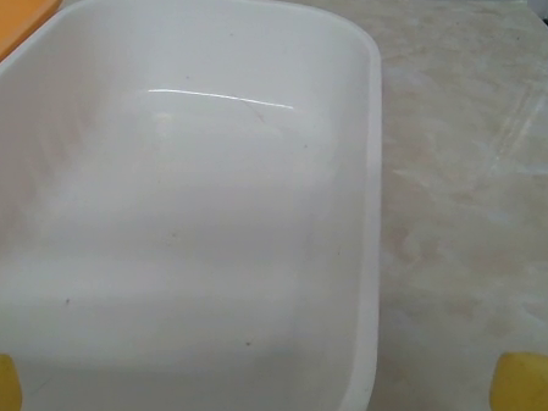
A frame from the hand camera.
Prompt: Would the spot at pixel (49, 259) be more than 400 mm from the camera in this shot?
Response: no

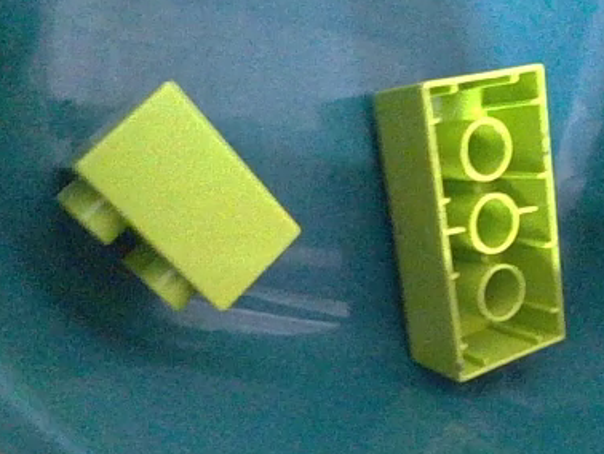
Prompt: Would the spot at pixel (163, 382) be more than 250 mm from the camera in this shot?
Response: no

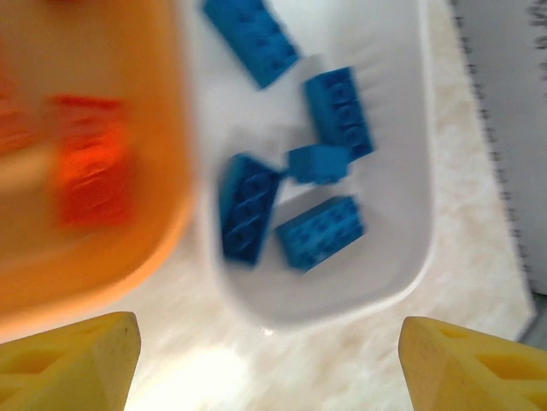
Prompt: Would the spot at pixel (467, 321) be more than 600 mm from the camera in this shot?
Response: no

